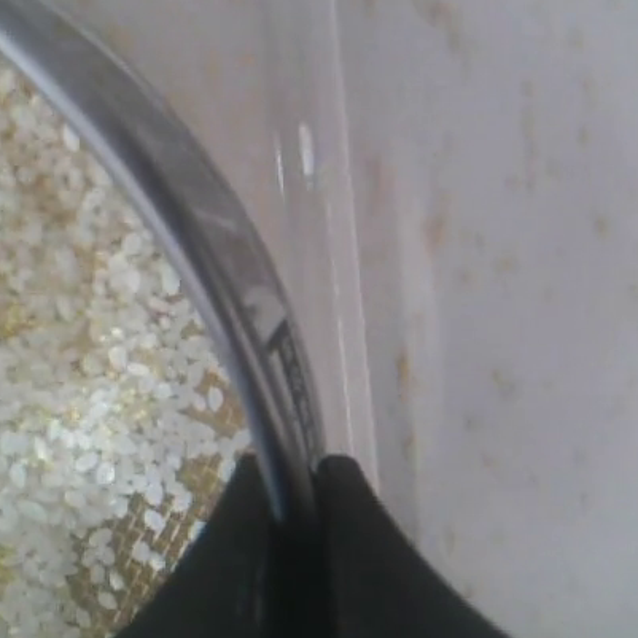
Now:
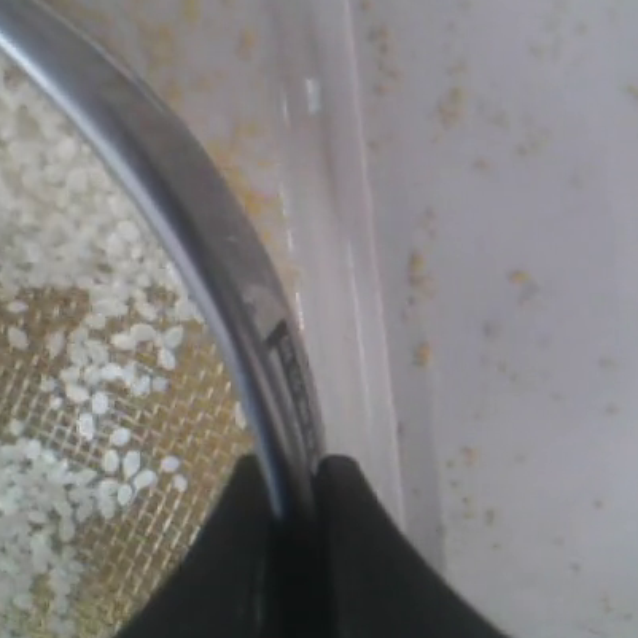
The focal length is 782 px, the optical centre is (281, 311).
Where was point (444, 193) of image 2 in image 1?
[430, 297]
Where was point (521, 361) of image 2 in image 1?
[500, 452]
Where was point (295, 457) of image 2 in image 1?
on the gripper
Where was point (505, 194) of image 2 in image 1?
[485, 301]
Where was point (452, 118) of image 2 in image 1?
[438, 232]
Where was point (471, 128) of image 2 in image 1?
[455, 241]
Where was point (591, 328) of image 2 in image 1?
[564, 423]
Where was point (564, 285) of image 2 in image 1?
[539, 383]
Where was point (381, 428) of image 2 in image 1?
hidden
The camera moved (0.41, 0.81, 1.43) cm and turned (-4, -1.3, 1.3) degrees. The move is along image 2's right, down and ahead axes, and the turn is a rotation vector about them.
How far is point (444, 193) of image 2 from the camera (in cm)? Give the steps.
In image 1: (430, 297)
Lens distortion: small
With the camera's turn undone = (430, 297) rotated by (4, 1.3, -1.3) degrees = (448, 238)
Parallax in y = 238 − 193 = 45 px
Pixels from centre = 238 − 311 = -73 px
Depth = (focal length × move down − pixels from centre × move ahead) ÷ parallax = (782 × 0.81 − (-73) × 1.43) ÷ 45 = (633.42 − (-104.39)) ÷ 45 = 737.81 ÷ 45 = 16.4 cm
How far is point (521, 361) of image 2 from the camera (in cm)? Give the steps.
In image 1: (500, 452)
Lens distortion: small
With the camera's turn undone = (500, 452) rotated by (4, 1.3, -1.3) degrees = (520, 392)
Parallax in y = 392 − 361 = 31 px
Pixels from centre = 392 − 311 = 81 px
Depth = (focal length × move down − pixels from centre × move ahead) ÷ parallax = (782 × 0.81 − 81 × 1.43) ÷ 31 = (633.42 − 115.83) ÷ 31 = 517.59 ÷ 31 = 16.7 cm
